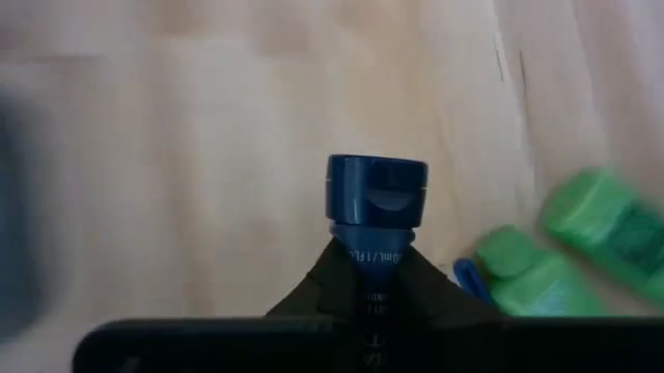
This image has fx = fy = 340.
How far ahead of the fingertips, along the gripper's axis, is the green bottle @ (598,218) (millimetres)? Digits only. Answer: 41
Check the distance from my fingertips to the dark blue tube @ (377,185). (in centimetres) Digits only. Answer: 3
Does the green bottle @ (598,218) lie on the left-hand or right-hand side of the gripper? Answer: right
